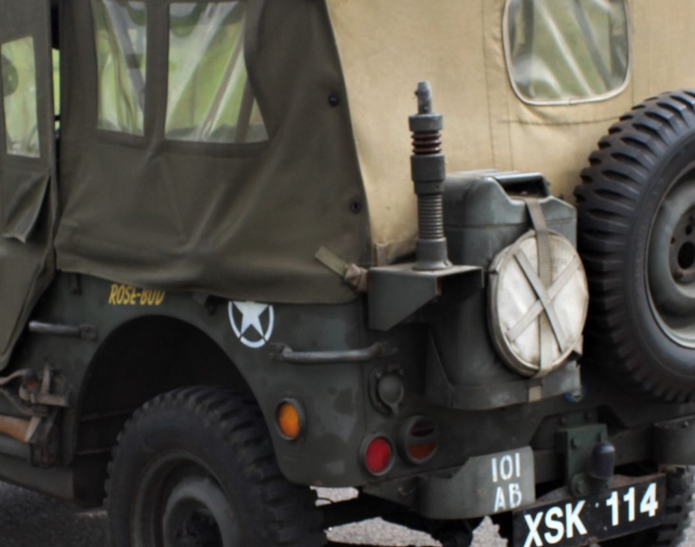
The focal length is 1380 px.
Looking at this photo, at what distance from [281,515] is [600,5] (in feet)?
6.32

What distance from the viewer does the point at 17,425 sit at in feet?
16.5

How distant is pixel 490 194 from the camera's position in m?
3.84

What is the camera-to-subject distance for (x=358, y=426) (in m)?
3.88

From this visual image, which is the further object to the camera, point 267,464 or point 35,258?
point 35,258

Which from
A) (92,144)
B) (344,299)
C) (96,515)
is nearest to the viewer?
(344,299)

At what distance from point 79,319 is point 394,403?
1377 millimetres

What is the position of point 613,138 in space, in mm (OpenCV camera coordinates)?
(799, -406, 4200)

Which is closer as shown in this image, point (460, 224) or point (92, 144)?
point (460, 224)

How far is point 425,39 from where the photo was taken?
161 inches

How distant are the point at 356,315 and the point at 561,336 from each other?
590mm

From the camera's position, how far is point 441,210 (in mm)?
3743

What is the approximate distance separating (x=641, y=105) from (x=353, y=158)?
3.32 ft

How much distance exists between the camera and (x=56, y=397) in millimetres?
4850

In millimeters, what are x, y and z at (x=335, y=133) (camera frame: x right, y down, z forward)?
(-33, -391, 3846)

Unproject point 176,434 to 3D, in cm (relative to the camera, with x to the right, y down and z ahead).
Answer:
(-54, 50, 428)

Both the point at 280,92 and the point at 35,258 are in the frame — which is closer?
the point at 280,92

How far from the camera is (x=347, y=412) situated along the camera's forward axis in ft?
12.7

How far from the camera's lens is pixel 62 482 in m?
5.03

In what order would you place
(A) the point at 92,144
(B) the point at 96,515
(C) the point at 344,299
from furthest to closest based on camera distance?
(B) the point at 96,515 > (A) the point at 92,144 > (C) the point at 344,299

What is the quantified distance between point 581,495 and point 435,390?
0.70 meters

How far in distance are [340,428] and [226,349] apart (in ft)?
1.67

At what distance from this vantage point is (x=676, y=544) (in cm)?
509
